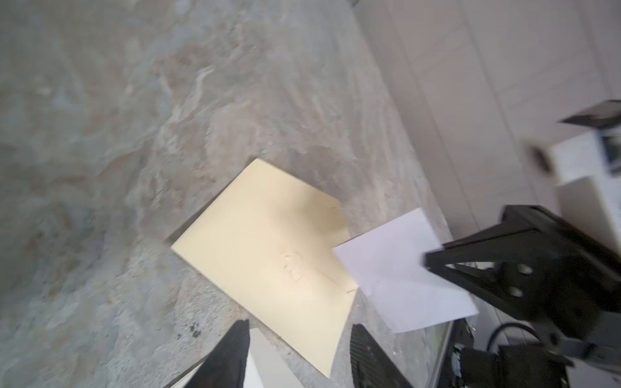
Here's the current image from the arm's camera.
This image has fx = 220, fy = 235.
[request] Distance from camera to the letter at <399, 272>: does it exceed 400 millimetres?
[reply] No.
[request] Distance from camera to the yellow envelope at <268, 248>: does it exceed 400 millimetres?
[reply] No.
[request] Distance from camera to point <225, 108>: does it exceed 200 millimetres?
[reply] Yes.
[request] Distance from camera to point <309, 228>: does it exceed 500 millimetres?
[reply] No.
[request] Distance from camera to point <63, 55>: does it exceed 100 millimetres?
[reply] Yes.
